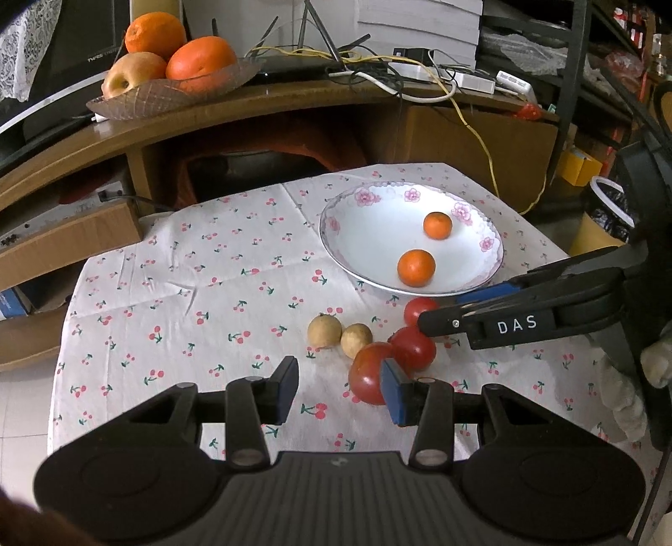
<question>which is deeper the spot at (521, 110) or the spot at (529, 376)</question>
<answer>spot at (521, 110)</answer>
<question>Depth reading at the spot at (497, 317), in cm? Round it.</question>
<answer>14</answer>
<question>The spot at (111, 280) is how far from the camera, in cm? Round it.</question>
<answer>28</answer>
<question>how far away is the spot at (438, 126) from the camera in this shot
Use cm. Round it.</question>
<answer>45</answer>
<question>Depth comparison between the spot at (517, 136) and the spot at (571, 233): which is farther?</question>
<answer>spot at (571, 233)</answer>
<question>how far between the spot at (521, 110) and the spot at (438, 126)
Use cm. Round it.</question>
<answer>23</answer>
